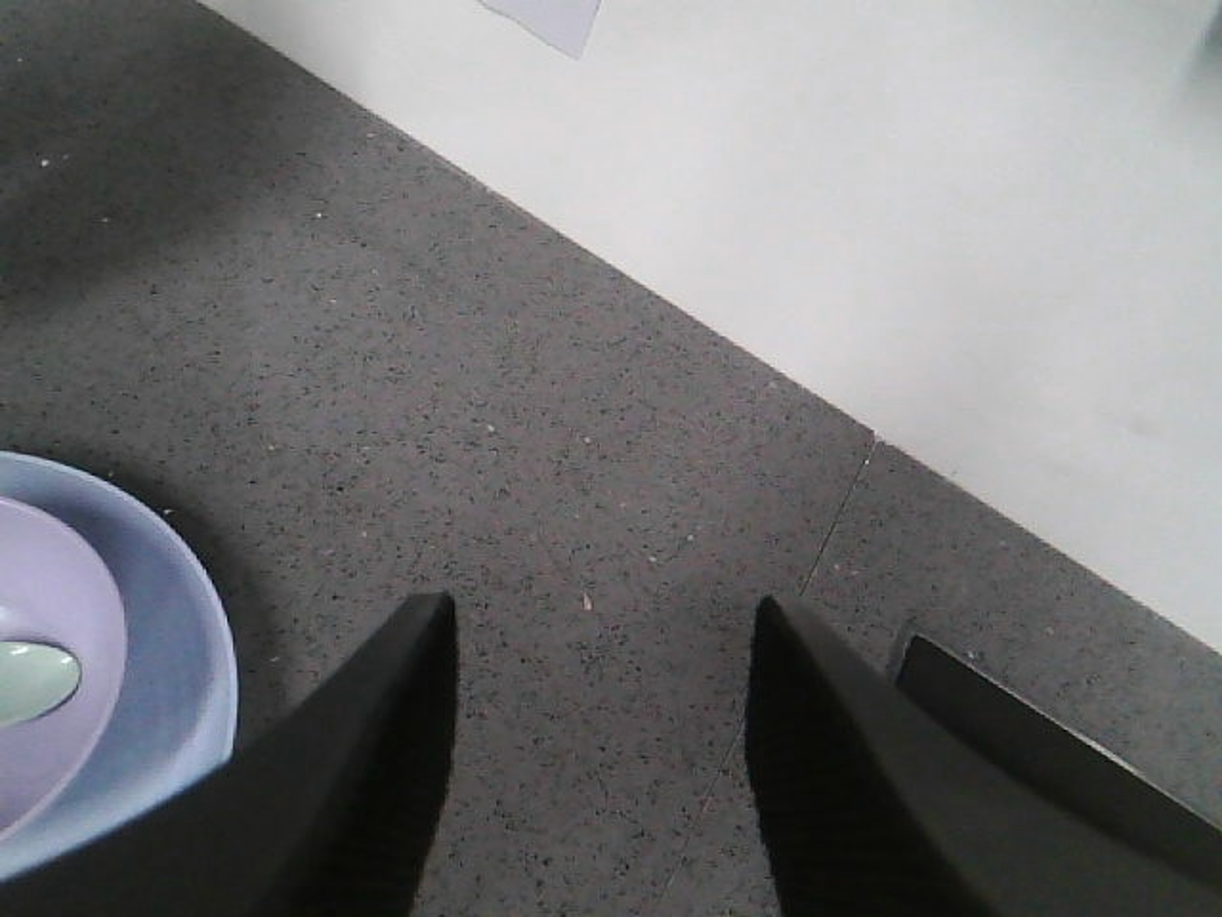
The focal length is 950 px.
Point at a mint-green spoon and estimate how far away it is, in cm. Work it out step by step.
Position in the image: (41, 677)
Edge pixels: (40, 644), (40, 715)
Apparent size = 715 - 644 = 71 px
True size ≈ 2.7 cm
Distance = focal length * true size / apparent size = 950 * 2.7 / 71 = 36.1 cm
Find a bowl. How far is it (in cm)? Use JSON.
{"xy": [62, 600], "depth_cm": 37.7}
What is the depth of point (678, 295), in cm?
56.9
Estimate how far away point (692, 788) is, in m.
0.429
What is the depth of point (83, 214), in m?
0.499
